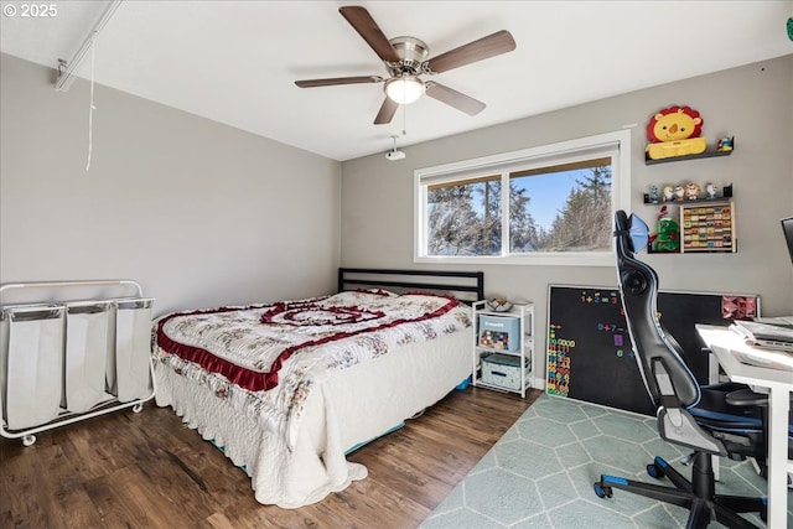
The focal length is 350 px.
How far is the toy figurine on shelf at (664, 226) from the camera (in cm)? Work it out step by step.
Edges: (666, 205), (663, 253)
True size ≈ 34.9 cm
Size in the image = √((666 - 663)² + (253 - 205)²) = 48 px
Distance = focal length · true size / size in the image = 350 · 34.9 / 48 = 254.5 cm
